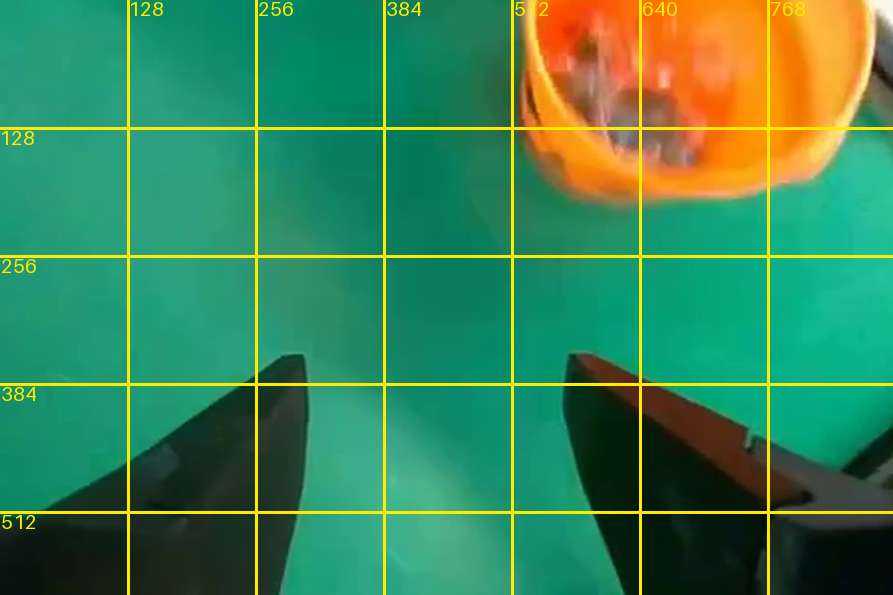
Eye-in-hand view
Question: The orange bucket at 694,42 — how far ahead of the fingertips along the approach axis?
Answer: Roughly 260 mm.

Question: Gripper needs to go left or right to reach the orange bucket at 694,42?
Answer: Right.

